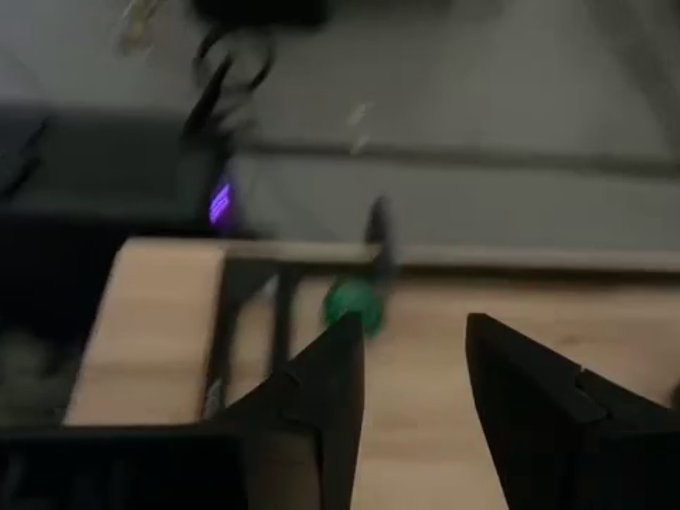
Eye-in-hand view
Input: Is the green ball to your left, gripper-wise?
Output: yes
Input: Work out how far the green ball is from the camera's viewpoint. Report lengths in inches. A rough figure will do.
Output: 17
